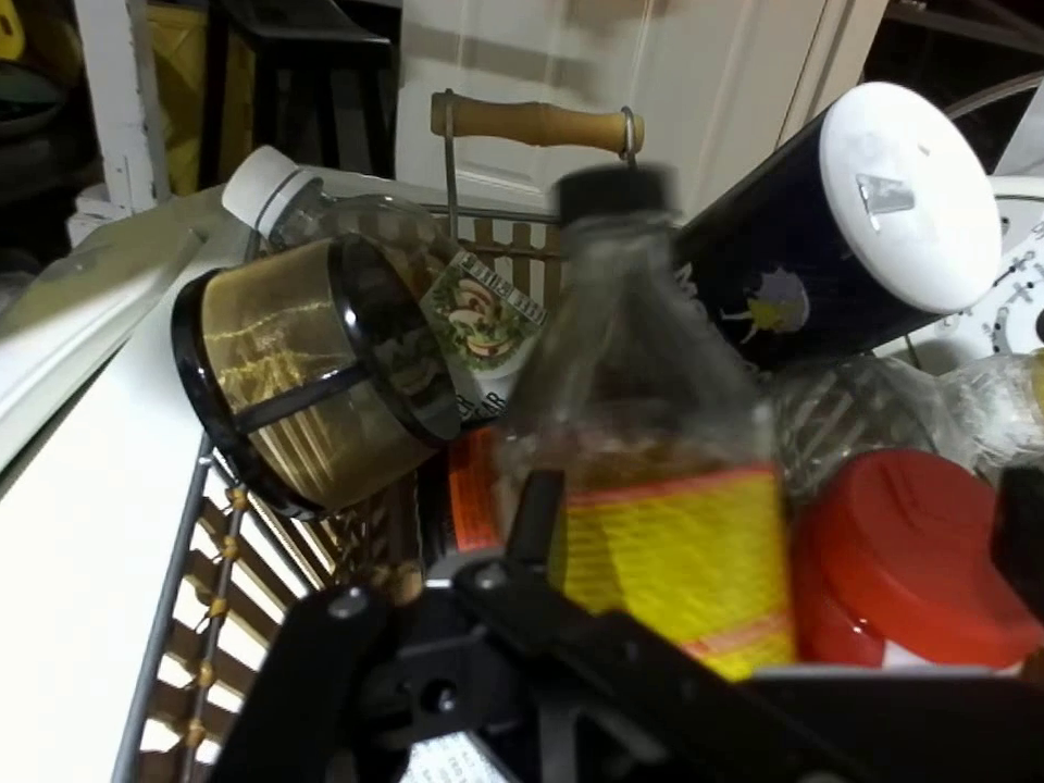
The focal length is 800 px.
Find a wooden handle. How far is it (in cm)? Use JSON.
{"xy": [535, 123], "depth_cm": 39.6}
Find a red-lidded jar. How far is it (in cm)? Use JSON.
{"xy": [907, 599], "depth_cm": 17.8}
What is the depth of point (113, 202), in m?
1.662
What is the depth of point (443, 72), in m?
1.645
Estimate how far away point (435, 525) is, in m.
0.258
